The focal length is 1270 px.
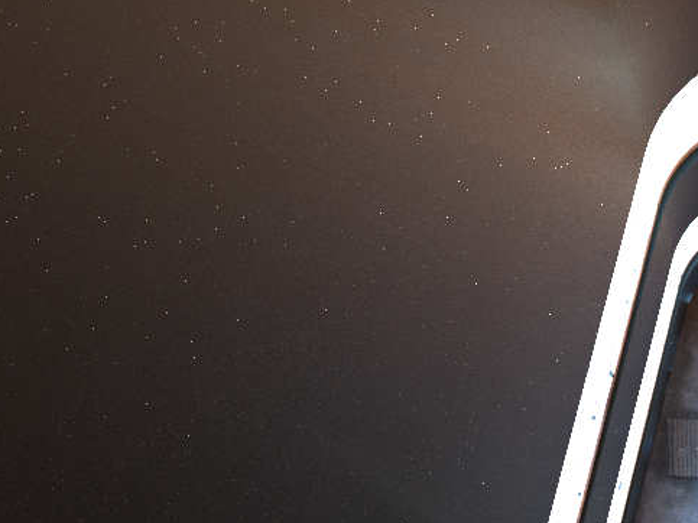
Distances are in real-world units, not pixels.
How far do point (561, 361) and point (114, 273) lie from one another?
10.3ft

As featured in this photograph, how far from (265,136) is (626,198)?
3535mm

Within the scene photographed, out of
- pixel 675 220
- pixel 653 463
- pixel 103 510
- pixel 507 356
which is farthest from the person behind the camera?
pixel 653 463

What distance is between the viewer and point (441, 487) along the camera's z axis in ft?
9.35

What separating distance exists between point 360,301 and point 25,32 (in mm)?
1041

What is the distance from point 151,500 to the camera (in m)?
1.41

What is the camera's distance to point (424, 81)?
191 centimetres

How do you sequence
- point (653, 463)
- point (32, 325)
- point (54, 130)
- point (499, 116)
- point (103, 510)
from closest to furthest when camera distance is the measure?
1. point (54, 130)
2. point (32, 325)
3. point (103, 510)
4. point (499, 116)
5. point (653, 463)

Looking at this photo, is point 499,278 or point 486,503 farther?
point 486,503

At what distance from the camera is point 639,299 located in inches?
251

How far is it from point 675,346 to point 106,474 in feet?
32.2

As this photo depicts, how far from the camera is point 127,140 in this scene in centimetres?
113

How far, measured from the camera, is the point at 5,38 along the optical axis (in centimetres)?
91

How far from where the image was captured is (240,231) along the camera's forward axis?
1422mm

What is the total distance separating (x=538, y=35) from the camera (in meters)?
2.58

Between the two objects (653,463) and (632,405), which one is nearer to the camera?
(632,405)

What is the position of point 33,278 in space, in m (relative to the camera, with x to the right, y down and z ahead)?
(-0.25, 0.01, 1.06)

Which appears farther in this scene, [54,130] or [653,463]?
[653,463]

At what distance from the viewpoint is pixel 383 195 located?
74.0 inches

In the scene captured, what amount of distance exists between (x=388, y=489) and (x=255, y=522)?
2.22ft

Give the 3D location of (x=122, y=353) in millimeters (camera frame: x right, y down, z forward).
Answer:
(-212, 82, 1244)

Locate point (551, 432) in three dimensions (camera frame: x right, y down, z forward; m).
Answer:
(0.67, 0.55, 4.36)

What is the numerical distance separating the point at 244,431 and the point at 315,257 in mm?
230
